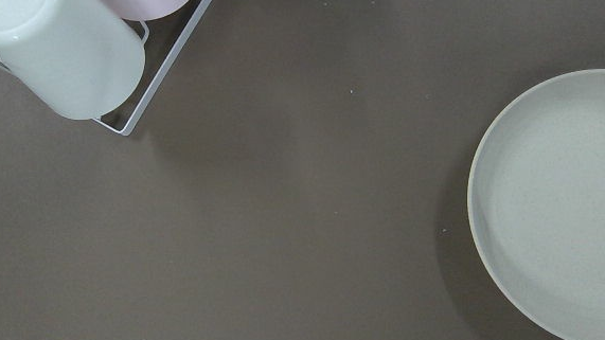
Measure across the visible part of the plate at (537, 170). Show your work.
Physical span ≈ 17.0 cm
Opposite edges: (536, 86), (536, 323)
Span in pixels = 323 − 86 = 237 px
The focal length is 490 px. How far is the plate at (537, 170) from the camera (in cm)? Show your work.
Distance from the camera = focal length × physical span / span in pixels = 490 × 17.0 / 237 = 35.1 cm
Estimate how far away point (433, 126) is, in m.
0.39
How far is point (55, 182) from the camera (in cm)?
41.1
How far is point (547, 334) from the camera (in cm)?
35.9
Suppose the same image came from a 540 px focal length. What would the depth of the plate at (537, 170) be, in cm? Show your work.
Distance from the camera = focal length × physical span / span in pixels = 540 × 17.0 / 237 = 38.7 cm
